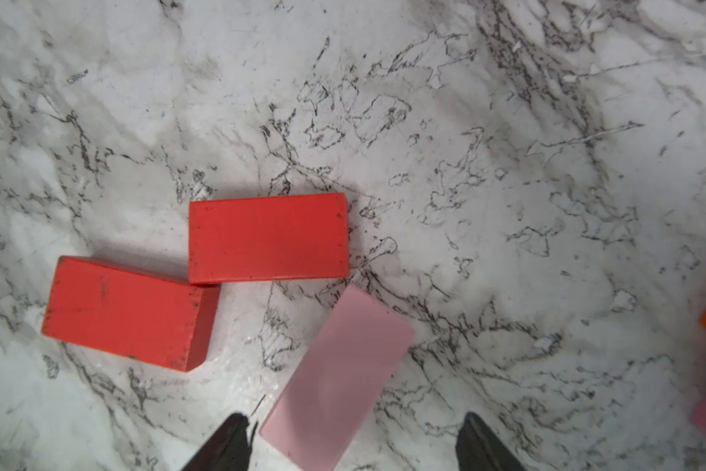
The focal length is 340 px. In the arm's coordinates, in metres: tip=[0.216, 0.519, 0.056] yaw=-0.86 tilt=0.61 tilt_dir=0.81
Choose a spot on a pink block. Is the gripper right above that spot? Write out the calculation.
Pink block: pixel (352, 360)
Where the gripper would land: (364, 413)
Gap right in the picture ≈ -0.004 m
Gap up in the picture ≈ 0.017 m
Picture right, in the arm's axes = (cos(yaw), sin(yaw)) = (cos(-0.86), sin(-0.86)) = (0.652, -0.758)
Picture up, in the arm's axes = (-sin(yaw), cos(yaw)) = (0.758, 0.652)
Move = gap right · picture right + gap up · picture up = -0.004 · (0.652, -0.758) + 0.017 · (0.758, 0.652) = (0.010, 0.014) m
Target = tip + move = (0.216, 0.519) + (0.010, 0.014) = (0.226, 0.533) m
Length of the move = √(0.010² + 0.014²) = 0.017 m
Lined up (within 0.02 m)? 0.017 < 0.02, so yes
